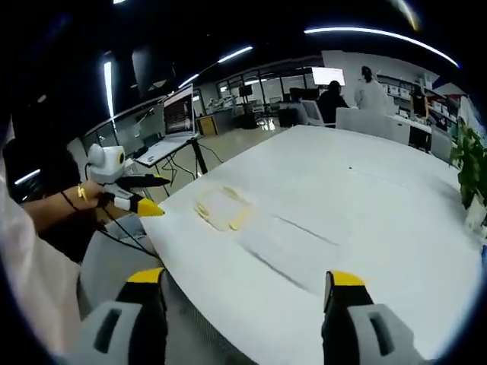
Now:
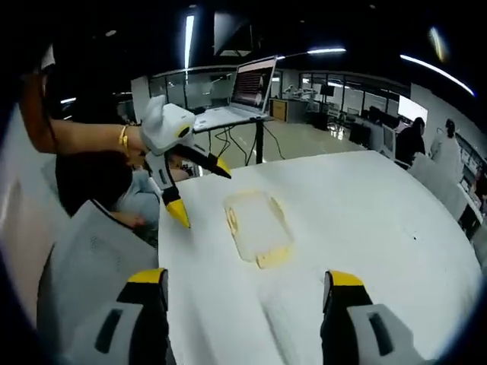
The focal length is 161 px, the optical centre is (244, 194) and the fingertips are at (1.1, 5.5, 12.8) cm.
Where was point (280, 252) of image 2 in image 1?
[244, 215]
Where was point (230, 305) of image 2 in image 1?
[224, 259]
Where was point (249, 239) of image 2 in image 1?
[219, 217]
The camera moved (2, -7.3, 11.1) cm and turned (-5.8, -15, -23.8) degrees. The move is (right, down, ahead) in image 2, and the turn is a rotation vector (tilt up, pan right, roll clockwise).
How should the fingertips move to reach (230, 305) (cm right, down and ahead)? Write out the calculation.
Match in image 1: (224, 259)
Lens distortion: too large to triangulate
Estimated depth ~ 19.2 cm
Right of the camera ~ -2.0 cm
Down from the camera ~ 16.2 cm
Offset = (right, down, depth) - fingertips = (-2.0, 16.2, 19.2) - (1.1, 5.5, 12.8) = (-3.1, 10.7, 6.4) cm
If I closed now, would that point be between the fingertips? no
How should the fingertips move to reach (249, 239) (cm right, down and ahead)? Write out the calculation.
Match in image 1: (219, 217)
Lens distortion: small
Corrected for the turn = (219, 217) rotated by (5.8, 15, 23.8) degrees = (257, 198)
Shift in y = 198 - 239 = -41 px
Pixels from centre = 198 - 194 = 4 px
Depth = (focal length * move down - pixels from centre * move ahead) / shift = (161 * (-7.3) - 4 * 11.1) / (-41) = (-1175.3 - 44.4) / (-41) = -1219.7 / (-41) = 29.7 cm
Right of the camera ~ 1.1 cm
Down from the camera ~ 8.6 cm
Offset = (right, down, depth) - fingertips = (1.1, 8.6, 29.7) - (1.1, 5.5, 12.8) = (0.0, 3.1, 16.9) cm
If I closed now, would that point be between the fingertips? no
